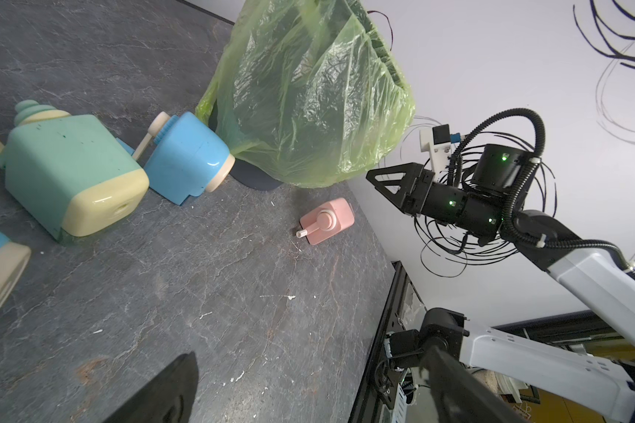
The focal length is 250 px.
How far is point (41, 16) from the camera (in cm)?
26.2
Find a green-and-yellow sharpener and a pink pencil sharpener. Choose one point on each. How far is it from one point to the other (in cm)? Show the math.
Green-and-yellow sharpener: at (75, 180), depth ≈ 16.2 cm
Pink pencil sharpener: at (331, 217), depth ≈ 41.4 cm
Offset in the image plane ≈ 19.0 cm
Depth offset = 41.4 - 16.2 = 25.2 cm
Distance = √(offset in the image plane² + depth offset²) = √(19.0² + 25.2²) = 31.6 cm
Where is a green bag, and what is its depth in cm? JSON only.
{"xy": [309, 91], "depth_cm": 22.3}
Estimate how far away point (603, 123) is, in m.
0.496
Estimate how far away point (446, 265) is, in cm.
71.6
